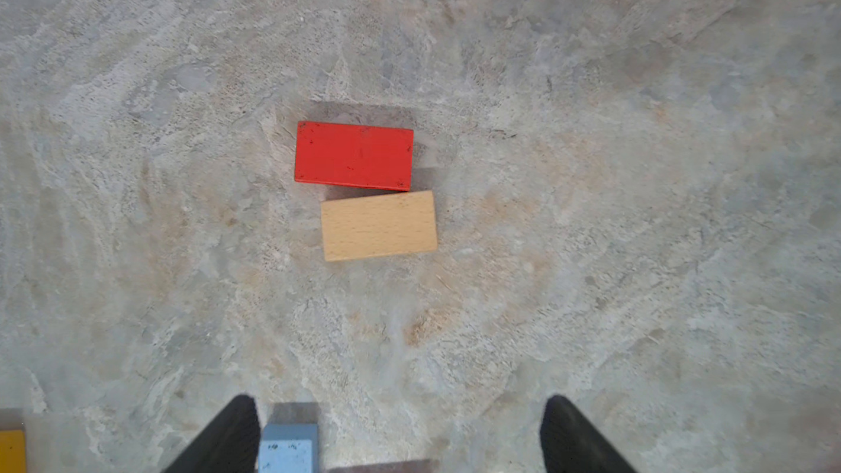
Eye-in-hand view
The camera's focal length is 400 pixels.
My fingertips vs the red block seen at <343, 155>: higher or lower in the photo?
lower
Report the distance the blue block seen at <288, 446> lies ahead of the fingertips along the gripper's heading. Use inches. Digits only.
2.6
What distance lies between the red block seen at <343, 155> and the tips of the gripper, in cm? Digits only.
13.6
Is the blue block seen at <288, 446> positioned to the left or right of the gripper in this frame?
left
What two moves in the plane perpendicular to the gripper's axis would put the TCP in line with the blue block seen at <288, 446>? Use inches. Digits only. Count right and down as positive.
(-2.4, 4.5)
